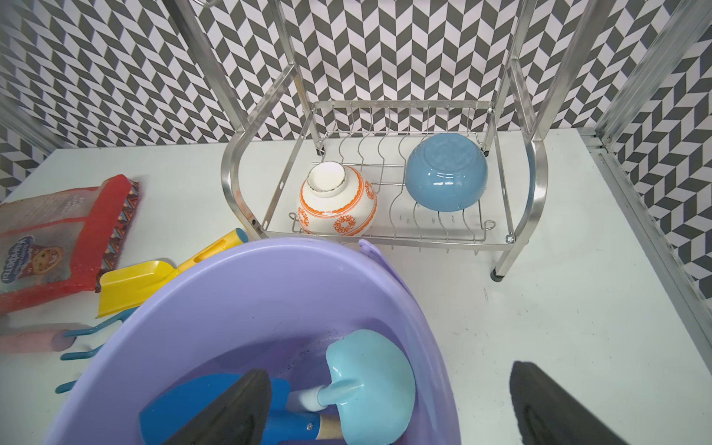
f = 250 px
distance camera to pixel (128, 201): 0.43 metres
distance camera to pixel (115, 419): 0.14 metres
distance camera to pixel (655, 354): 0.28 metres
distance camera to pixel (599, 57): 0.40 metres
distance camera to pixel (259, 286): 0.19 metres
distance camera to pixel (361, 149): 0.49 metres
